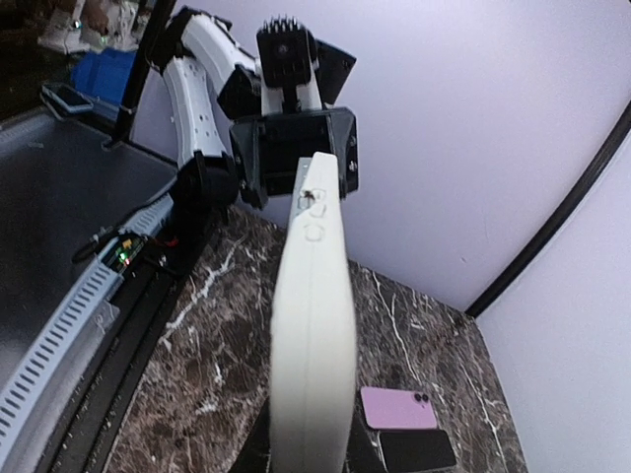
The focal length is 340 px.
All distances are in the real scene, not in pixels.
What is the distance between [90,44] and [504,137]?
1.32m

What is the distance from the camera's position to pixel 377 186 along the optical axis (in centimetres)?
70.4

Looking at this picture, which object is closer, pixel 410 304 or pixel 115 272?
pixel 115 272

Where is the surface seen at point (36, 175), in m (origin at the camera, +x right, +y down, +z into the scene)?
(-0.457, -0.104, 0.441)

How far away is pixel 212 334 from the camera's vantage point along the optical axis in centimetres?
42.0

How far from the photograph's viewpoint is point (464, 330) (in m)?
0.75

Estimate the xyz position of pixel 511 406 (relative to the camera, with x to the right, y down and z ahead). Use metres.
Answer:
(0.472, 0.390, 0.613)

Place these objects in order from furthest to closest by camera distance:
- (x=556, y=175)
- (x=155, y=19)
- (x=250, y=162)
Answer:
(x=556, y=175) → (x=155, y=19) → (x=250, y=162)

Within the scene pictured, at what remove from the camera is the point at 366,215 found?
73.8cm

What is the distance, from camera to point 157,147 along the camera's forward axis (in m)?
0.68

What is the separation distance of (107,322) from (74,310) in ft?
0.15

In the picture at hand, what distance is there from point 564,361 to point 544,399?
0.09 meters

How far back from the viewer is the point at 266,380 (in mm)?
405

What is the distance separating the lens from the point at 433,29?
1.720 feet

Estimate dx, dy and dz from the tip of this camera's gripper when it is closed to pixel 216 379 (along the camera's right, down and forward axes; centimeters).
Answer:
(-10.7, 11.8, 27.6)

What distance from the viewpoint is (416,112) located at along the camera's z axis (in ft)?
2.02

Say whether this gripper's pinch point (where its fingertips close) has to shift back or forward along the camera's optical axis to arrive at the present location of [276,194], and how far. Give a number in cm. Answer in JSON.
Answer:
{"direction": "forward", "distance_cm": 18.7}

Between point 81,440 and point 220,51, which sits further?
point 220,51

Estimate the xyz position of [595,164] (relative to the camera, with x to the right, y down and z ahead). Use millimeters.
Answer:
(727, -184, 616)

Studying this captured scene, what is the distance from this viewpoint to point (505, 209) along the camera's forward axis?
0.72 m

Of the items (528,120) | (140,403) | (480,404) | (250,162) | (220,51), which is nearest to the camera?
(250,162)

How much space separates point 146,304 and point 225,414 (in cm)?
17.3

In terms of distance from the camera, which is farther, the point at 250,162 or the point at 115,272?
the point at 115,272

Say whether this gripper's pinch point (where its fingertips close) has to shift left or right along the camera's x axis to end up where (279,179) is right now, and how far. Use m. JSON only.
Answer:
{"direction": "left", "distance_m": 0.022}

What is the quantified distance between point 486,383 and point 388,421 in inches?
13.29

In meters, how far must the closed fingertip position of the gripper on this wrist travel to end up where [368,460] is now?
0.04

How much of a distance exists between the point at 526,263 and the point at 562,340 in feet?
0.82
